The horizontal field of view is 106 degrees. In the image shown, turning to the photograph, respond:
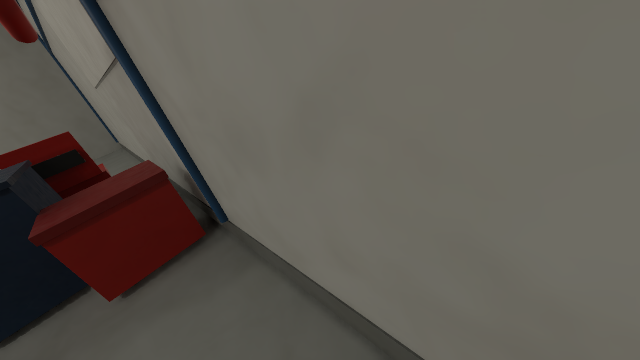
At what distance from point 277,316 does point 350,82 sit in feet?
4.065

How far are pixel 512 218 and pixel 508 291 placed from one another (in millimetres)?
162

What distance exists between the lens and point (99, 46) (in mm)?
1568

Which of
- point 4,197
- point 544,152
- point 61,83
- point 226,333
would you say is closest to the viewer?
point 544,152

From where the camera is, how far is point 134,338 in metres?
1.376

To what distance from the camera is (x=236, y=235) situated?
6.146 ft

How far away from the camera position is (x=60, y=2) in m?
1.664

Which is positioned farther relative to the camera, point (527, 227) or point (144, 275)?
point (144, 275)

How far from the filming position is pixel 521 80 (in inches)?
10.07

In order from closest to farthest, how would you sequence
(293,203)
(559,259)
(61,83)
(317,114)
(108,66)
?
(559,259) < (317,114) < (293,203) < (108,66) < (61,83)

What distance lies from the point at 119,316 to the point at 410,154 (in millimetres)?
2040

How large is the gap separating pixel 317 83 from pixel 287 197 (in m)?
0.465

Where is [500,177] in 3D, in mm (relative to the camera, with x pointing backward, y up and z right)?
(-323, 3, 239)

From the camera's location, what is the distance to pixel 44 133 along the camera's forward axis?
5.722 meters

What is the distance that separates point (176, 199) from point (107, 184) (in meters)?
0.490

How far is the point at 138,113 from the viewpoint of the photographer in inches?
78.27

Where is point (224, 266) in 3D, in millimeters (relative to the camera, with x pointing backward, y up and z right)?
(-1669, -593, -655)

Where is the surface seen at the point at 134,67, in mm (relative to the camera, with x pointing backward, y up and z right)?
(-1254, 579, -955)

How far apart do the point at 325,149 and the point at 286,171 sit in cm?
22.6

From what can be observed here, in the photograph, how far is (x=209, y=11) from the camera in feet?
1.860

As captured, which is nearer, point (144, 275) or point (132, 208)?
point (132, 208)

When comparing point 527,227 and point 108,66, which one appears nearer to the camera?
point 527,227

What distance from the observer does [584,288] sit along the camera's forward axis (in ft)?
1.070
